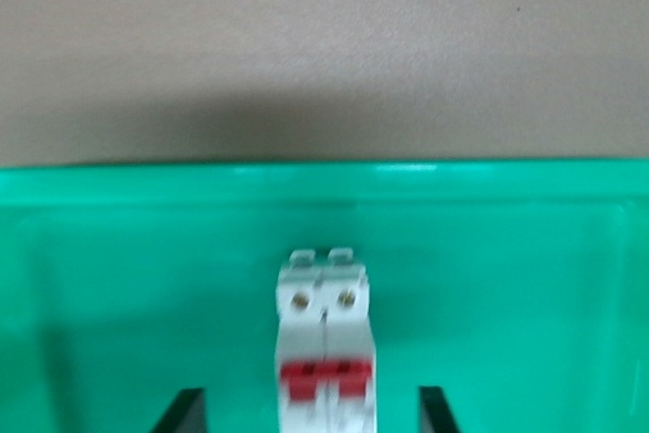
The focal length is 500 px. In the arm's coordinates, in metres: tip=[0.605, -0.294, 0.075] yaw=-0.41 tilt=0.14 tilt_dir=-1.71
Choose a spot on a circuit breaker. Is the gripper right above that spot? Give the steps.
Circuit breaker: pixel (327, 355)
Spot straight below the gripper: (311, 391)
Offset right in the image ≈ 0.006 m
Offset up in the image ≈ 0.011 m
Image right, in the arm's axes = (cos(yaw), sin(yaw)) = (cos(-0.41), sin(-0.41)) = (0.917, -0.399)
Image up, in the arm's axes = (-sin(yaw), cos(yaw)) = (0.399, 0.917)
Move = offset right × image right + offset up × image up = 0.006 × (0.917, -0.399) + 0.011 × (0.399, 0.917) = (0.010, 0.008) m
Target = tip + move = (0.605, -0.294) + (0.010, 0.008) = (0.615, -0.286) m
Distance to move = √(0.010² + 0.008²) = 0.013 m
Lined up (within 0.02 m)? 0.013 < 0.02, so yes
